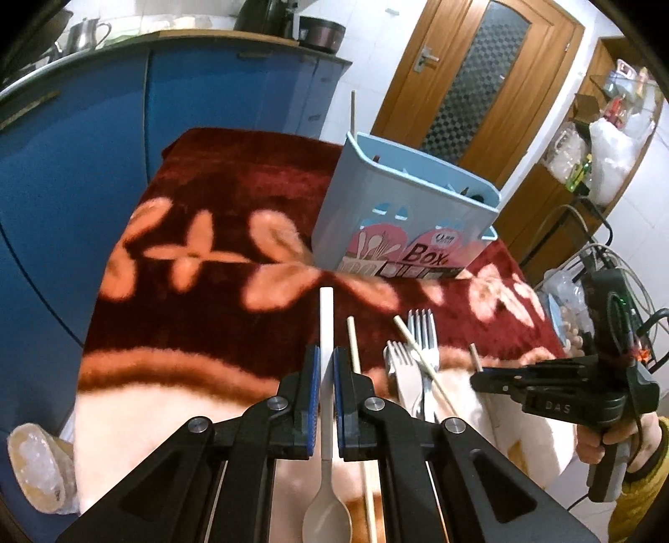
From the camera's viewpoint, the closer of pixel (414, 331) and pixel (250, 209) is pixel (414, 331).
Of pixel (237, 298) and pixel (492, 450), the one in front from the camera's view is pixel (492, 450).
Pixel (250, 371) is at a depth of 155 millimetres.
